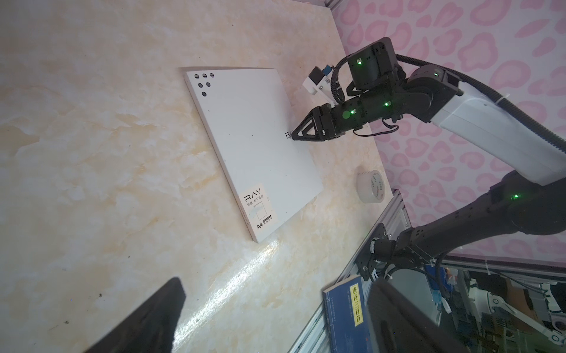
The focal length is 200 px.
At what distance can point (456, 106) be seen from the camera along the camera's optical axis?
0.299 m

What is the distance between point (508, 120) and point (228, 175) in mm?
434

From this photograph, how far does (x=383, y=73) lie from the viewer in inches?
13.45

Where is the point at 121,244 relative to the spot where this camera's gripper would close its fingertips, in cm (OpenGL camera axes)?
(-20.4, -3.3, -16.9)

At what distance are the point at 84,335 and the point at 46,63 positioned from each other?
313 mm

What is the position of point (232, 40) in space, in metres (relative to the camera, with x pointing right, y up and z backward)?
(-0.092, 0.274, -0.427)

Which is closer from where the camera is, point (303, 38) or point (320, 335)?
point (320, 335)

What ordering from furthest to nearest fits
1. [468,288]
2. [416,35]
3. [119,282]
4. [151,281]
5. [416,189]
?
[468,288] → [416,189] → [416,35] → [151,281] → [119,282]

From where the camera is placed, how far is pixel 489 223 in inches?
13.95

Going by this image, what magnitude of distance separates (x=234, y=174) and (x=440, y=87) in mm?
358

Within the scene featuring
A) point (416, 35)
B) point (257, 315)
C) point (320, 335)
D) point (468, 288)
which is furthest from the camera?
point (468, 288)

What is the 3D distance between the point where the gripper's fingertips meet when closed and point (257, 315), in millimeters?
331

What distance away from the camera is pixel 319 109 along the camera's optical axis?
40.7 cm

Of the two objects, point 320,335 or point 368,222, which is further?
point 368,222

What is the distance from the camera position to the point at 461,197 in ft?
2.288

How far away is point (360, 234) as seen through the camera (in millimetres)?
610

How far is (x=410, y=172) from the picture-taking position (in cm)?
78.2

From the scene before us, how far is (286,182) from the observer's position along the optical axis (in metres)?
0.455

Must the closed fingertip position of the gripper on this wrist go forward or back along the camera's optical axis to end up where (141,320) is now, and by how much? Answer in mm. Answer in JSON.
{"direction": "back", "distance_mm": 26}

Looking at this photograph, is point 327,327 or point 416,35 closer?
point 327,327

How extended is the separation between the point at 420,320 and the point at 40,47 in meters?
0.433

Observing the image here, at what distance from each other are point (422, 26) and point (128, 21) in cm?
77.2

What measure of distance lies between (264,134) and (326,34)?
46.8 cm

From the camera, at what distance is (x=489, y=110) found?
286 millimetres

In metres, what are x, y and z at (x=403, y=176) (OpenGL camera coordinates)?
(0.521, 0.000, -0.802)

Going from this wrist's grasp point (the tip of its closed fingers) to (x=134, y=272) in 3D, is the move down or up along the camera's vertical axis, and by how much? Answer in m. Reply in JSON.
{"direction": "down", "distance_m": 0.071}

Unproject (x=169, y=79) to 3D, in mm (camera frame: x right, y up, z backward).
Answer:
(-179, 154, -335)
